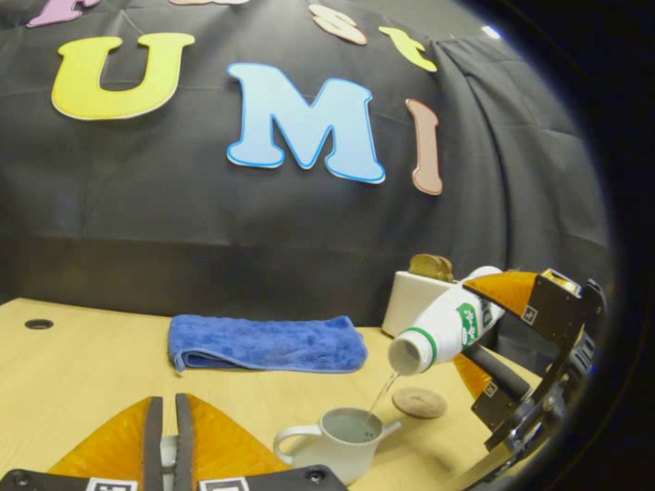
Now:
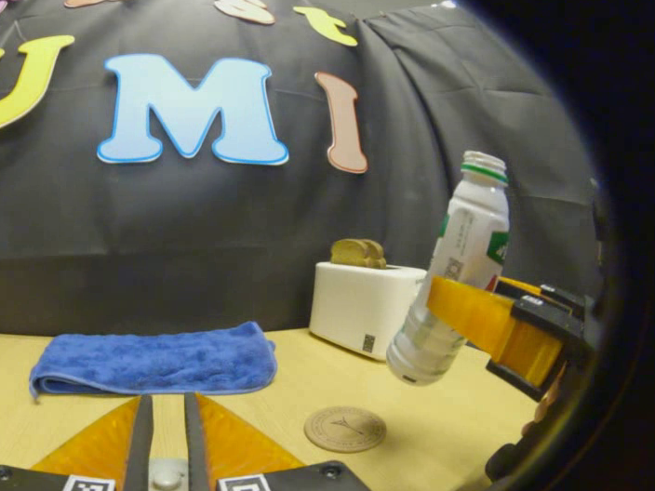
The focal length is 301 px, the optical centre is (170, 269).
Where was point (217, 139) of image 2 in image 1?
[329, 154]
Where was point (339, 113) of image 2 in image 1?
[423, 139]
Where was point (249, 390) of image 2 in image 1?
[348, 370]
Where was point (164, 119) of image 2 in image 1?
[285, 130]
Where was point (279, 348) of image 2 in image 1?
[365, 339]
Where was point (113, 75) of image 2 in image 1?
[235, 81]
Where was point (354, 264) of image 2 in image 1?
[428, 276]
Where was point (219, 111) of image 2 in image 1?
[331, 129]
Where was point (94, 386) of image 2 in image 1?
[231, 361]
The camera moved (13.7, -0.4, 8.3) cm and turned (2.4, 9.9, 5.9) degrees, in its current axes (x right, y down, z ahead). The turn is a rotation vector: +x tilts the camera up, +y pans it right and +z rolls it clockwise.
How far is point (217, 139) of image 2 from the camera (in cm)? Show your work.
Same point in image 1: (329, 154)
Lens distortion: too large to triangulate
Depth by eye ≈ 57.7 cm
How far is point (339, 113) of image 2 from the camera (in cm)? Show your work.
Same point in image 1: (423, 139)
Lens distortion: too large to triangulate
Depth by eye ≈ 60.3 cm
